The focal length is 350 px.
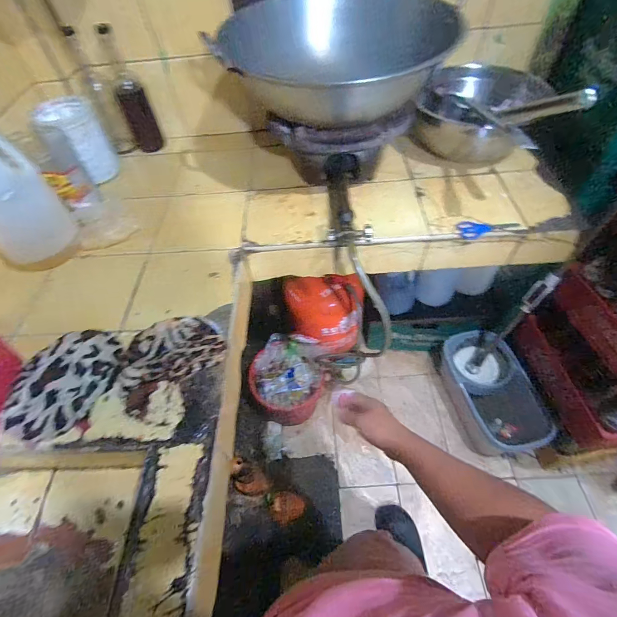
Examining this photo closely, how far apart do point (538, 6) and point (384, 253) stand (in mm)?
659

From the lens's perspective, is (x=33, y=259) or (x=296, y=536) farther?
(x=296, y=536)

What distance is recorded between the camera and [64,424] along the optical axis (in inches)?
19.96

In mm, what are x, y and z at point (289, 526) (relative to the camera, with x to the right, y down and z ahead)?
(-61, 690, 1096)

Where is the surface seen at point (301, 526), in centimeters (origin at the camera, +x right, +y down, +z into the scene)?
(-2.4, 69.2, 109.9)

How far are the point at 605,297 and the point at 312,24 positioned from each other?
2.971ft

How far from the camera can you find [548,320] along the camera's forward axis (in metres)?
1.024

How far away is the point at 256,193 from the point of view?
0.822m

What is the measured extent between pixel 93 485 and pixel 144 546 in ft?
0.631

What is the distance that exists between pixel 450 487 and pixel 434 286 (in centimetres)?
88.7

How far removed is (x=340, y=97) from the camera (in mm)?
632

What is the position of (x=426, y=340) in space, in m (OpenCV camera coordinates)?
(0.464, 0.126, 1.359)

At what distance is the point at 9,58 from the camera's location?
2.320 feet

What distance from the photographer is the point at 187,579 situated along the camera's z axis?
40.0cm

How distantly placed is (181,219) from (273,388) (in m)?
0.606

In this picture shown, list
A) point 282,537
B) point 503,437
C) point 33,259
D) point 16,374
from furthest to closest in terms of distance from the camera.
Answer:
point 503,437
point 282,537
point 33,259
point 16,374

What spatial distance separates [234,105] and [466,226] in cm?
65.9

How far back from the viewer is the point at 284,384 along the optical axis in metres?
1.135

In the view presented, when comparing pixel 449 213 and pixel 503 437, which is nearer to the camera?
pixel 449 213

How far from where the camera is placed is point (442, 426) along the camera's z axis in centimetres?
124.5

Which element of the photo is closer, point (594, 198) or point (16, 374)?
point (16, 374)

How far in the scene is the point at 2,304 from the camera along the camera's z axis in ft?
2.282

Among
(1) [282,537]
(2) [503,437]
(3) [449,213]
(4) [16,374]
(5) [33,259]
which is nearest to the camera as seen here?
(4) [16,374]
